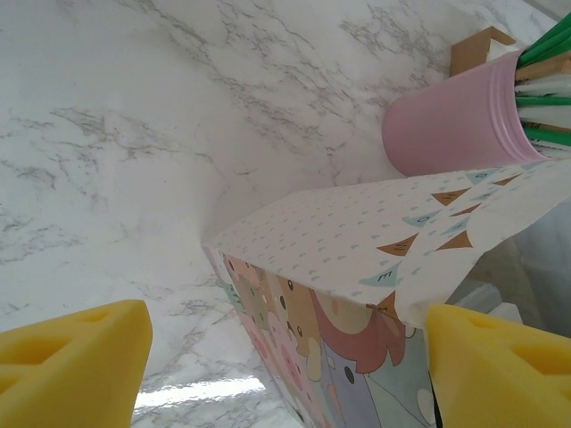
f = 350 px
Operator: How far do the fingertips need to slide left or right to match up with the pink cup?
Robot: right 6.5 inches
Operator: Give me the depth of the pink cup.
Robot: 13.4 inches
